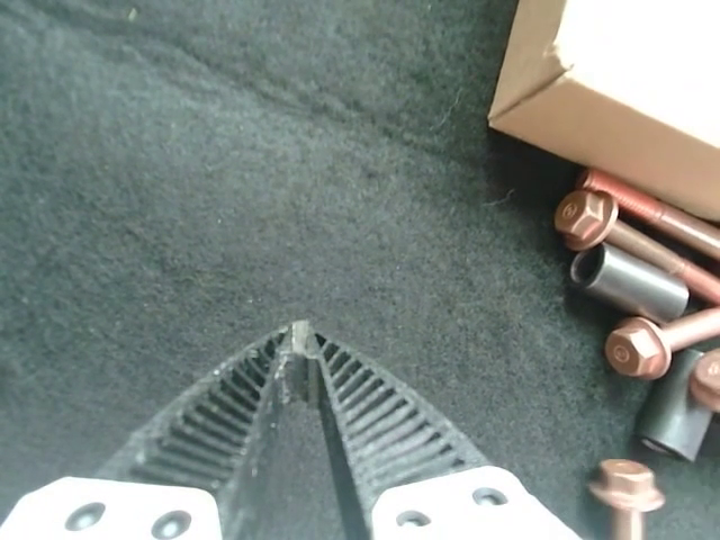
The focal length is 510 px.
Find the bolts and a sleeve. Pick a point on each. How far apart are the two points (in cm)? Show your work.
Bolts: pixel (585, 215), depth ≈ 14.5 cm
Sleeve: pixel (630, 282), depth ≈ 14.6 cm
Offset across the image ≈ 2.3 cm
Depth offset = 14.6 - 14.5 = 0.1 cm
Distance = sqrt(offset across the image^2 + depth offset^2) = sqrt(2.3^2 + 0.1^2) = 2.3 cm
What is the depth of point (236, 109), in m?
0.13
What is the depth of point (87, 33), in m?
0.12
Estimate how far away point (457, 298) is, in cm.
14.3
